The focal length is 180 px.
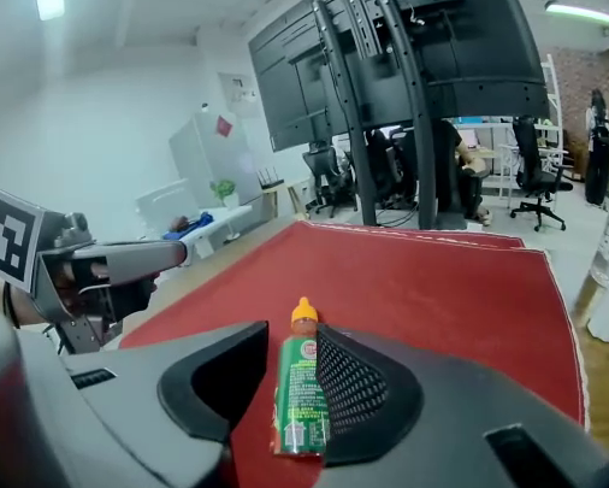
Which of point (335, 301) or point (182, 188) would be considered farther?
point (182, 188)

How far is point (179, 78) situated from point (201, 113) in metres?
0.948

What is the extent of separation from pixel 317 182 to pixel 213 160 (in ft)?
5.713

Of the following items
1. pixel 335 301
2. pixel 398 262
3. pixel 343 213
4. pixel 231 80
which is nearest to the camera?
pixel 335 301

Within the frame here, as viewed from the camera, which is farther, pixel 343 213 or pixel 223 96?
pixel 343 213

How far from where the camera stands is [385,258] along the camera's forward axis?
347mm

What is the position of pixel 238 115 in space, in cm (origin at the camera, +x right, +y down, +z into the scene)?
(-79.6, -158.5, 183.5)

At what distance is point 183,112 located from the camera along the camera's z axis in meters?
1.444

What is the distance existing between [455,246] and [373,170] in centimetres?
172.6

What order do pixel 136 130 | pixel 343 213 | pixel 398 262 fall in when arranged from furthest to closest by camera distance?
1. pixel 343 213
2. pixel 136 130
3. pixel 398 262

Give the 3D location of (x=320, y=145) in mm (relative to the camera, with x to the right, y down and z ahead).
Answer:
(246, -1407, 2373)

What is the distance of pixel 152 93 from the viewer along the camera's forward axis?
1.147m

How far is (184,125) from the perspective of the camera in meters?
1.183

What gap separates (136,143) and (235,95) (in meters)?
1.294

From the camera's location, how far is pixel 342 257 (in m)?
0.389

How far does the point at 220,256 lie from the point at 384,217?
67.8 centimetres

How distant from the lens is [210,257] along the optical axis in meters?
0.569

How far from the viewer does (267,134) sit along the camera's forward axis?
2.202m

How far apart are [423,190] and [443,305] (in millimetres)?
433

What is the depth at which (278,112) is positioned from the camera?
0.820 metres

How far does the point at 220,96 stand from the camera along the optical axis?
5.344 ft

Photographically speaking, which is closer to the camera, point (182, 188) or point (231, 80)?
point (182, 188)

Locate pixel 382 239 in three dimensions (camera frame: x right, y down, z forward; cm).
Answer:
(18.0, -1.0, 40.6)
